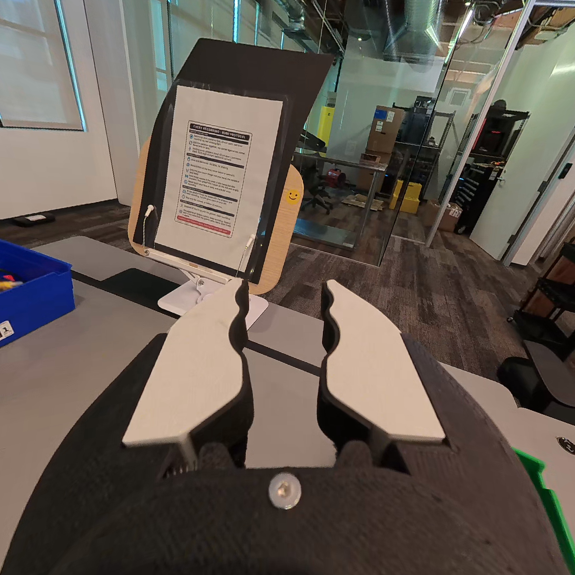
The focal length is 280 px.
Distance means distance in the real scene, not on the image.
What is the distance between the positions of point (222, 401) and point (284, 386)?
445 millimetres

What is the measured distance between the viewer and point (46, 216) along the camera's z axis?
8.626 feet

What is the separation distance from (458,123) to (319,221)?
6.528 ft

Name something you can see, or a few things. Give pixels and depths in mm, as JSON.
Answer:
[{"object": "blue bin", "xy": [26, 306], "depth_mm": 484}, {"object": "grey table", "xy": [47, 378], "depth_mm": 434}, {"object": "printed sheet", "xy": [215, 177], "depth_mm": 505}]

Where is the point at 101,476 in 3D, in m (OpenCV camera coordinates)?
(-0.037, 0.038, 0.055)

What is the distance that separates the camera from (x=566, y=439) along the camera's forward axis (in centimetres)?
51.3

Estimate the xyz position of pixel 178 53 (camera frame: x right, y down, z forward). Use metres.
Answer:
(-1.430, -3.057, 3.767)

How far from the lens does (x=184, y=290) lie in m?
0.693

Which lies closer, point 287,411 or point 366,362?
point 366,362

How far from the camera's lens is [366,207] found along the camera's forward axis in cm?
313.2

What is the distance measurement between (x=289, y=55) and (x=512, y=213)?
4178 mm

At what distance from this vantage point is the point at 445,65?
449.1 cm

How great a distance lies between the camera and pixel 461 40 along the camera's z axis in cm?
404.9

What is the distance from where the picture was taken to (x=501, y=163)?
13.989 ft

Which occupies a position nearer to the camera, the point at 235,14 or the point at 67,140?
the point at 67,140

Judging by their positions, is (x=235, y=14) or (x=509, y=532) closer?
(x=509, y=532)

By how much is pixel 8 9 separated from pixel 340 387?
3752 mm

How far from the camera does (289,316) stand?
0.677 meters
